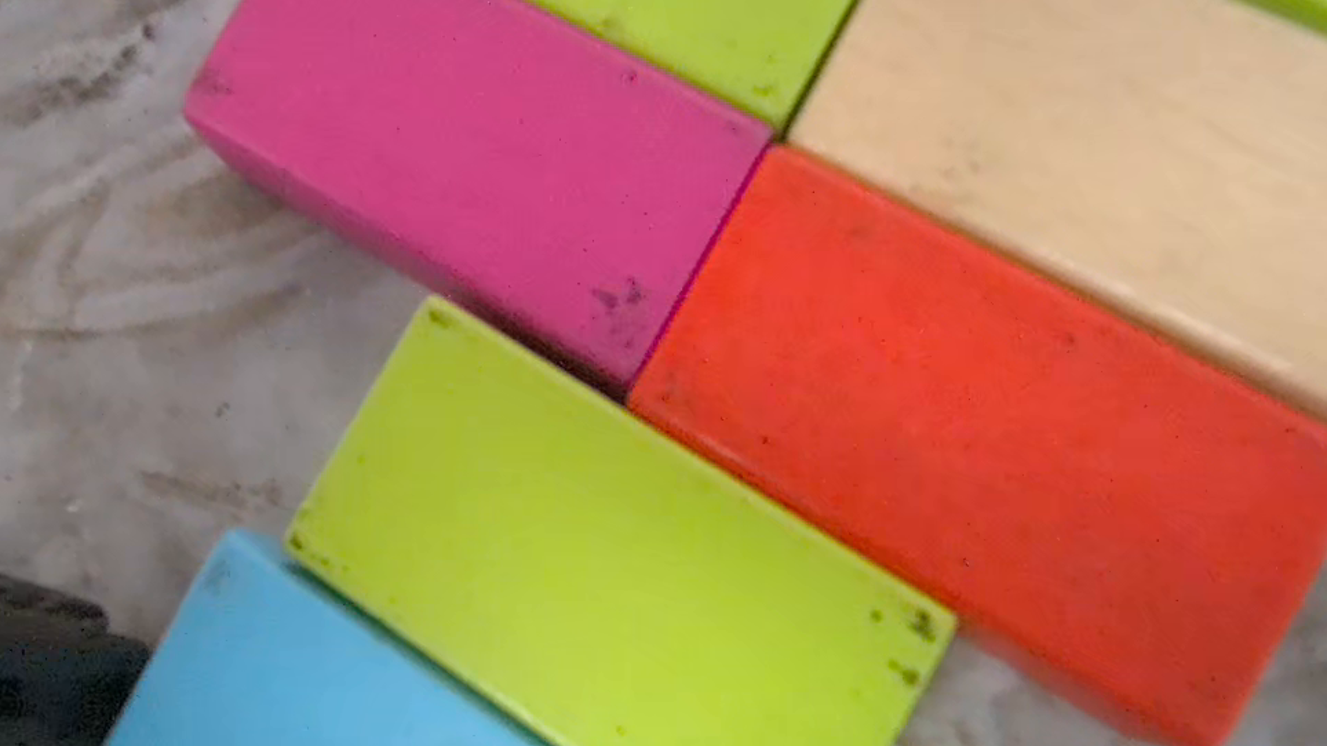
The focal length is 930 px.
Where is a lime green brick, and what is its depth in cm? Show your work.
Pixel: (586, 570)
Endpoints: (533, 731), (700, 459)
Apparent span = √((700 - 533)² + (731 - 459)²) = 319 px
Physical span ≈ 2.9 cm
Distance = focal length · physical span / apparent span = 930 · 2.9 / 319 = 8.5 cm
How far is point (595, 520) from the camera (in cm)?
9.1
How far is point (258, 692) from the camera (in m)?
0.09
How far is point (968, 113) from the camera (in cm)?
8.9
